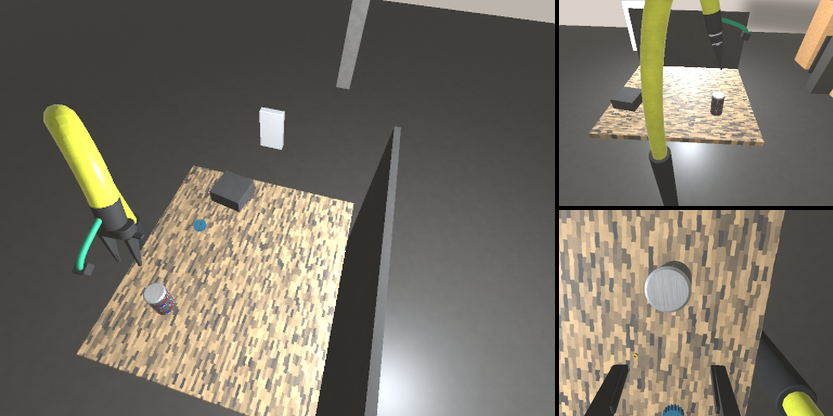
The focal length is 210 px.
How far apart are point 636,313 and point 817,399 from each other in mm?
1353

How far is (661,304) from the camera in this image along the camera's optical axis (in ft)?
0.94

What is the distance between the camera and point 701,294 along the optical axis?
1.343 ft

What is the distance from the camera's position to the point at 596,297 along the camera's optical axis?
0.41m

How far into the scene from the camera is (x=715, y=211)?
36.3 cm

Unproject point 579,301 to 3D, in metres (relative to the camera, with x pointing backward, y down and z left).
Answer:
(-0.409, -0.024, 0.237)

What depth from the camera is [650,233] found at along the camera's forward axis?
372 millimetres

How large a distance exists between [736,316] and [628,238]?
258mm

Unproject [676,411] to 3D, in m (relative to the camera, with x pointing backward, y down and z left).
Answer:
(-0.475, 0.221, 0.046)

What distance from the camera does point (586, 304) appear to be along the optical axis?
41.1 centimetres

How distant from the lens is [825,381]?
1281 mm

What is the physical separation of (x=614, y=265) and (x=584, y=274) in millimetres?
63

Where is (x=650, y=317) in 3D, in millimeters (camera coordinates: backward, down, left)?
(-423, 10, 95)

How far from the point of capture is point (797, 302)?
3.692ft

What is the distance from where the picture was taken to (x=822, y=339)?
1.20 meters
